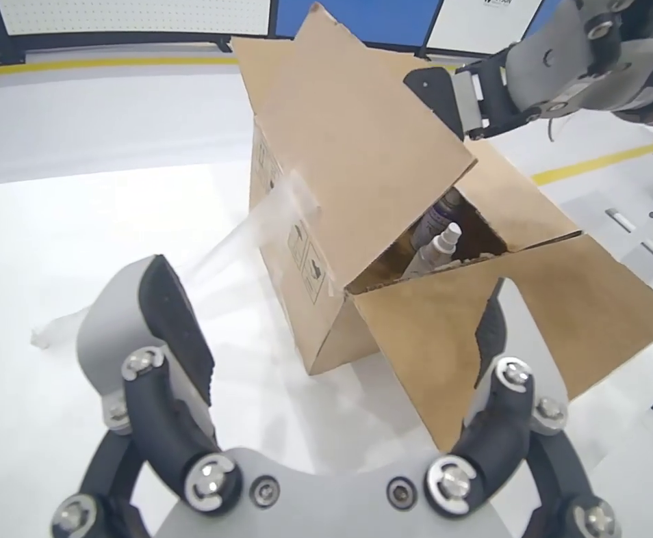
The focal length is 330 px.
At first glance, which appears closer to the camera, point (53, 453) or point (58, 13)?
point (53, 453)

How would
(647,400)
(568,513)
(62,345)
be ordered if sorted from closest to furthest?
1. (568,513)
2. (62,345)
3. (647,400)

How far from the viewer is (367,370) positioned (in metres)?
0.368

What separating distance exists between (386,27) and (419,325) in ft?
9.723

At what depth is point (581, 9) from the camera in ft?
0.398

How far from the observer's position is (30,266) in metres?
0.359

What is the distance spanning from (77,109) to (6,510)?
1.823 metres

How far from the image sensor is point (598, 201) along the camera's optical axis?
80.47 inches

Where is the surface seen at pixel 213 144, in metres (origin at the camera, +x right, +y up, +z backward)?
(-0.537, 0.593, -1.533)

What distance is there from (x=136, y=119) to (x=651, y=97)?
185.1 cm

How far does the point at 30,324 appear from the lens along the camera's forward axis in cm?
32.3

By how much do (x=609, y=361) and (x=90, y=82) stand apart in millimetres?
2255

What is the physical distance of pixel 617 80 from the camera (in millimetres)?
154

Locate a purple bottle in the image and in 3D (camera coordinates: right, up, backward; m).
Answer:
(445, 211), at (0.156, 0.075, -0.422)

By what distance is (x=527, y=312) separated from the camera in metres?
0.102

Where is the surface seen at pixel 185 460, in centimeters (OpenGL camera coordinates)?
(-2.9, -3.9, -6.5)

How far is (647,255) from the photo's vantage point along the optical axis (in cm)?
175.0

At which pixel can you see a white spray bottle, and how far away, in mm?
(443, 243), 335 mm

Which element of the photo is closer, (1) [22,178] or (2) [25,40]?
(1) [22,178]
